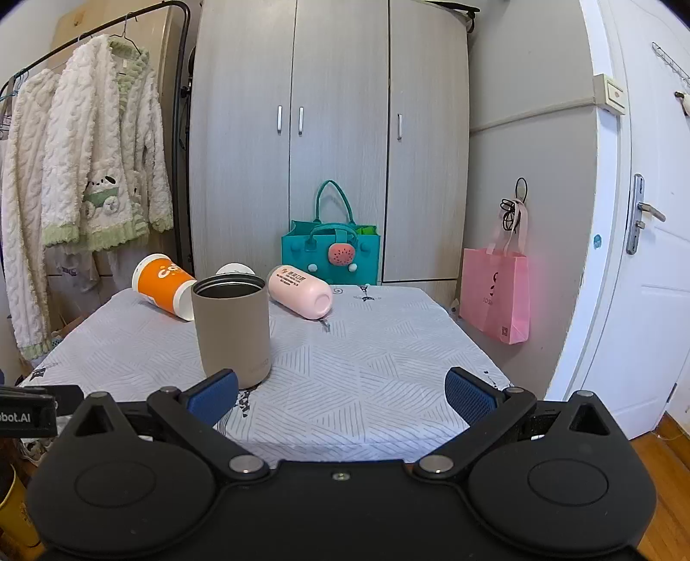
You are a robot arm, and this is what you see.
Question: depth of the pink cup at (299, 291)
A) 70.6 centimeters
B) 46.6 centimeters
Answer: B

Question: What's the camera depth reading for the pink bag at (495, 297)?
A) 46.4 centimeters
B) 93.9 centimeters
C) 190.0 centimeters
Answer: B

Question: What depth does the camera see the teal felt bag at (332, 255) at?
A) 135.2 centimeters
B) 94.1 centimeters
Answer: B

Question: If I'm looking through this camera, how far away is the spot at (537, 293)?
A) 49.1 centimeters
B) 29.1 centimeters
C) 83.0 centimeters
D) 17.3 centimeters
Answer: C

Question: Determine the distance from the teal felt bag at (332, 255) to the pink cup at (299, 291).
A) 49.1 centimeters
B) 221.0 centimeters
C) 104.1 centimeters
Answer: A

Question: distance from the pink bag at (495, 297) to the spot at (587, 427)?
A) 51.4 centimeters
B) 96.7 centimeters
Answer: B

